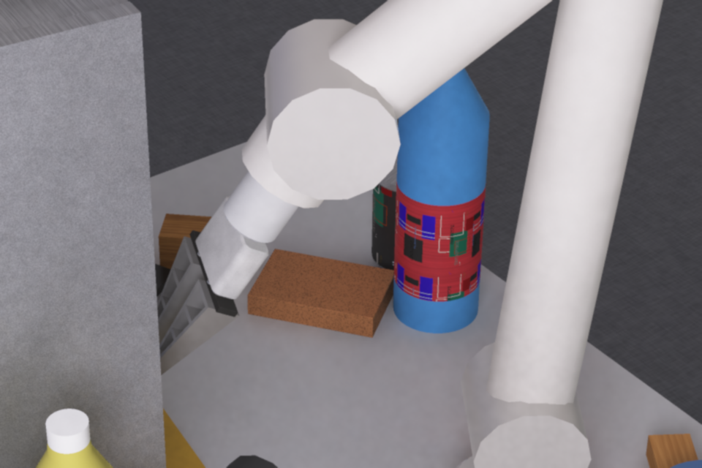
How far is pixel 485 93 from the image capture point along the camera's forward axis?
3970 millimetres

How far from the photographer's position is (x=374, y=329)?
1.973m

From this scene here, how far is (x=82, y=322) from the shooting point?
1.433m

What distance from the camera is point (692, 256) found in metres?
3.497

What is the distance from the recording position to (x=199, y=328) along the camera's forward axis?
1566 mm

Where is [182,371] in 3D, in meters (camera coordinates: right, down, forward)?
(-0.166, 0.135, 1.923)

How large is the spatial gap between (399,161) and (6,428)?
586 millimetres

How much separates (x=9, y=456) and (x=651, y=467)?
0.636 m

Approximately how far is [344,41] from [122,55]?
202mm

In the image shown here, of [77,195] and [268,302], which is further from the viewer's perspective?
[268,302]

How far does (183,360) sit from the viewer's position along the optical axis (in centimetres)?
193.7

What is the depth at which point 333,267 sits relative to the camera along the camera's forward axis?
2029 mm

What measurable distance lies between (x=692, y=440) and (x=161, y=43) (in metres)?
2.470

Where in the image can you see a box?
(322, 292)

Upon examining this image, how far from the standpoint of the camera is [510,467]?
64.65 inches

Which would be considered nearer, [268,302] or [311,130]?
[311,130]

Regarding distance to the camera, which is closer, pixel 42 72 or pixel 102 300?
pixel 42 72

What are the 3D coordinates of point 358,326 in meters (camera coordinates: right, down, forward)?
(0.008, 0.093, 1.967)
